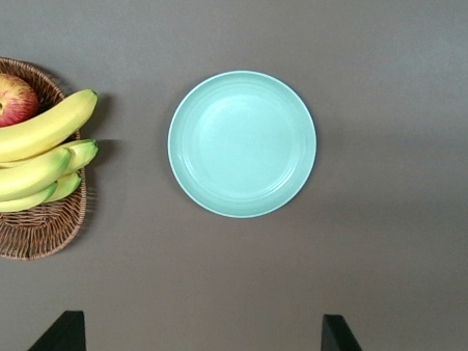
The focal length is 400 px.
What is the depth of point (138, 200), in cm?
59.0
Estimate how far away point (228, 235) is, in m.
0.598
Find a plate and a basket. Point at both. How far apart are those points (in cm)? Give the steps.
Plate: pixel (241, 142), depth ≈ 56.2 cm
Basket: pixel (19, 232), depth ≈ 59.0 cm
Gap in the image plane ≈ 35.1 cm
Depth gap = 59.0 − 56.2 = 2.8 cm
Distance = √(gap in the image plane² + depth gap²) = √(35.1² + 2.8²) = 35.2 cm
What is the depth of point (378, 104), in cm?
54.8
